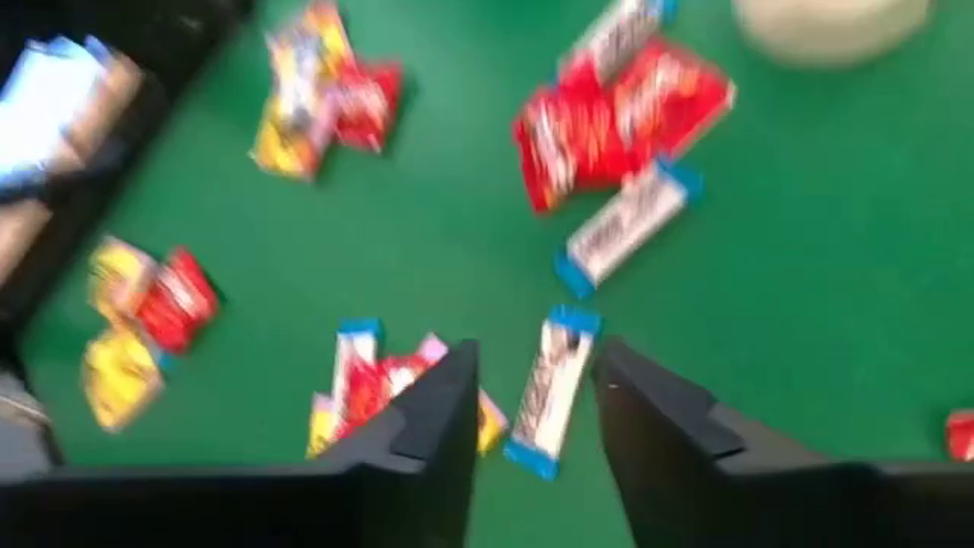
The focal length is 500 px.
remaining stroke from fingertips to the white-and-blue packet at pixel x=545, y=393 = 158 mm
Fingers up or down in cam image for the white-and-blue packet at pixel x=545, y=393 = down
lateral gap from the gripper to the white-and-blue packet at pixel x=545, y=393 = right by 19 mm
